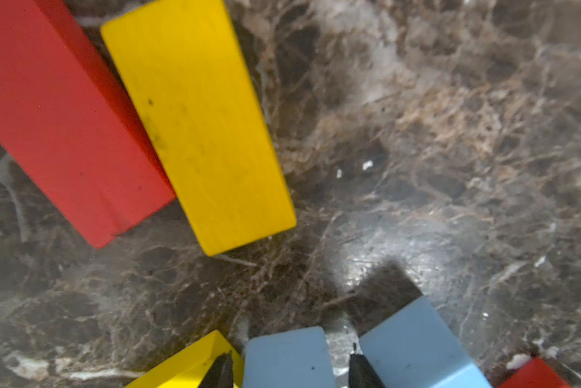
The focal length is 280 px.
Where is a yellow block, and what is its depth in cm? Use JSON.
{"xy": [174, 47], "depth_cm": 6.4}
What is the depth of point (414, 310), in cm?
9.9
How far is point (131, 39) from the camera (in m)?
0.063
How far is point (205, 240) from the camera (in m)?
0.079
